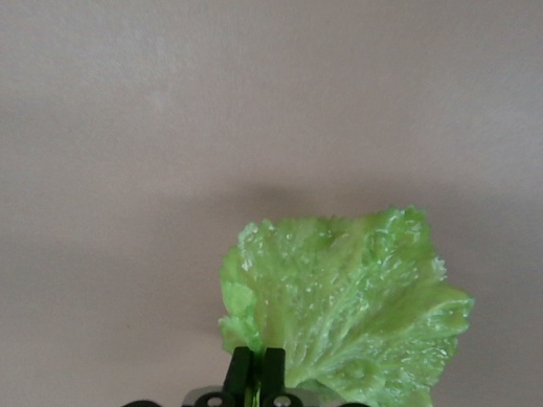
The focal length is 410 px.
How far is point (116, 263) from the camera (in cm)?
25.6
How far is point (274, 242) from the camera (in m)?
0.164
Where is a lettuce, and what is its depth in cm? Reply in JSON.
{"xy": [351, 294], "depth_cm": 16.1}
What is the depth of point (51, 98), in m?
0.231
